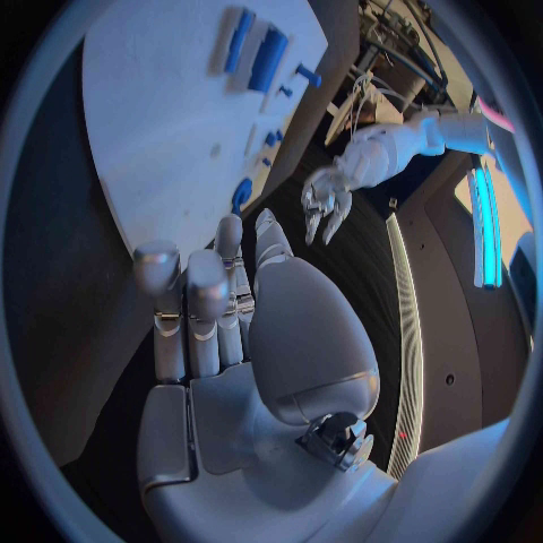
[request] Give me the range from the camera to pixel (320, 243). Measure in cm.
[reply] Approximately 117 cm.
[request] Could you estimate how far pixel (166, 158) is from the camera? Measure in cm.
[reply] 12 cm from the camera.
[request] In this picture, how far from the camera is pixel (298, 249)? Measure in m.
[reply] Approximately 1.02 m.
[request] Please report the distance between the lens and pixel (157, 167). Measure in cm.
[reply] I'd estimate 11 cm.
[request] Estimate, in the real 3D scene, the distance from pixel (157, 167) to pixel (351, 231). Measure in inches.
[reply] Just about 70 in.
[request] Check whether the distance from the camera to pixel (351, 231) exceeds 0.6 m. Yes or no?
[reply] yes
